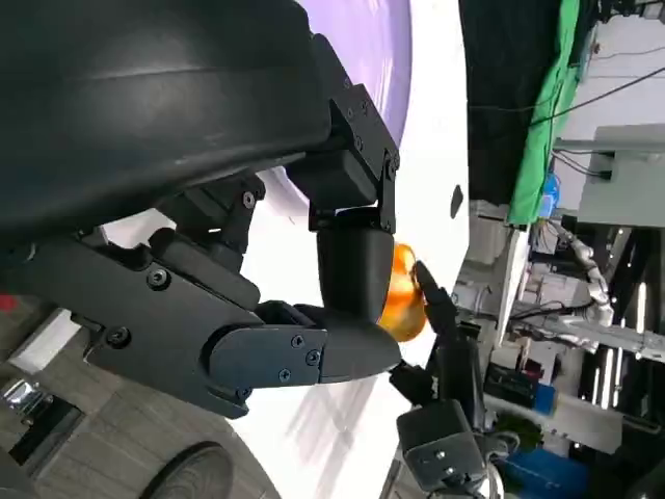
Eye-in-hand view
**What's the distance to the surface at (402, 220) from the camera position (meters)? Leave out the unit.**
0.458

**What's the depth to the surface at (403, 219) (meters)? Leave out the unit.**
0.461

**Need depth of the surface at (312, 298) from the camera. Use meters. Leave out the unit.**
0.317

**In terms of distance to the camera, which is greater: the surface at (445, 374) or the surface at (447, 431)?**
surface at (445, 374)

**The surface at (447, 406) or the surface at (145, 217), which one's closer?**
surface at (145, 217)

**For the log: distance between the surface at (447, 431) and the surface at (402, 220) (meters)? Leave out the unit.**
0.246

